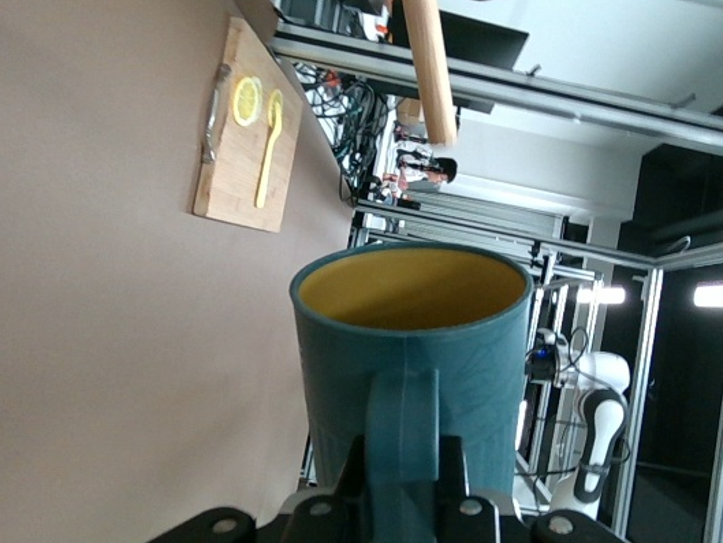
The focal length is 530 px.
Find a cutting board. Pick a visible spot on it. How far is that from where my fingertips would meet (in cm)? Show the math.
Where the fingertips would meet: at (407, 464), depth ≈ 16.4 cm
Cutting board: at (227, 179), depth ≈ 66.1 cm
Ahead = object depth − fingertip depth = 66.1 − 16.4 = 49.7 cm
Right of the fingertips ≈ -25.6 cm
Down from the fingertips ≈ -16.8 cm
Total distance = √(ahead² + right² + down²) = √(49.7² + (-25.6)² + (-16.8)²) = 58.4 cm
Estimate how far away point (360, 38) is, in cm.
75.5
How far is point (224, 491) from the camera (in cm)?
95.3
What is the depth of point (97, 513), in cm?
52.4
